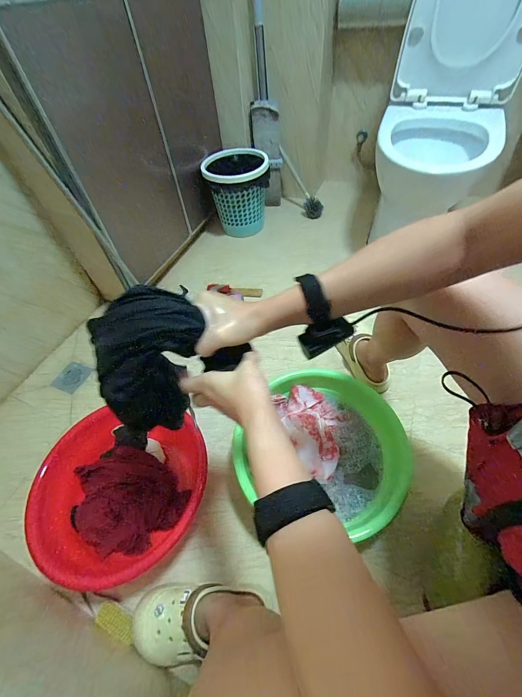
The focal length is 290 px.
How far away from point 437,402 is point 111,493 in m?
0.840

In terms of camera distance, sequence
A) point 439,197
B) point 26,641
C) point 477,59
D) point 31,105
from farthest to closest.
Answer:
point 439,197, point 477,59, point 31,105, point 26,641

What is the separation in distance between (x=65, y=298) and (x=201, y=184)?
62.8cm

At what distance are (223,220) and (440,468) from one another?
114.4 cm

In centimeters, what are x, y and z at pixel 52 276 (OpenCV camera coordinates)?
(-64.9, -22.4, 91.1)

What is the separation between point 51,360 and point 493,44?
1630mm

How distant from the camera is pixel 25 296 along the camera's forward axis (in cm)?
85.1

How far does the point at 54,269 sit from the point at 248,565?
97.6 cm

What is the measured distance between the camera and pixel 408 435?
0.752 meters

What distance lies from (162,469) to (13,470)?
41.1 cm

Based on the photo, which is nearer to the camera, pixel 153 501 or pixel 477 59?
pixel 153 501

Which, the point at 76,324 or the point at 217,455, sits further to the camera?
the point at 76,324

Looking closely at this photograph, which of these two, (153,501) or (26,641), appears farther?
(153,501)

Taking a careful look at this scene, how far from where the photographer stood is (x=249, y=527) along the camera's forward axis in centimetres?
66.0

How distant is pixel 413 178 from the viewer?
109.9cm

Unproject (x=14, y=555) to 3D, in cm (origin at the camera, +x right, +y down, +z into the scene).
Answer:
(-52.8, 44.4, 62.8)

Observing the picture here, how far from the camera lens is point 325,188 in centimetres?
150.7

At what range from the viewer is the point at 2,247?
0.765 meters

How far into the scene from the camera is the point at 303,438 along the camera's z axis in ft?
2.090

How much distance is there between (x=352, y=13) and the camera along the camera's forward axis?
0.929 m

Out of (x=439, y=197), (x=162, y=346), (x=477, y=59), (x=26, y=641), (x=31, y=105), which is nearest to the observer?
(x=162, y=346)

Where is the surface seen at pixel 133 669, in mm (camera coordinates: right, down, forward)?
(-207, 522, 477)

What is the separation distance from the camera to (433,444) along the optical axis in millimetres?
729
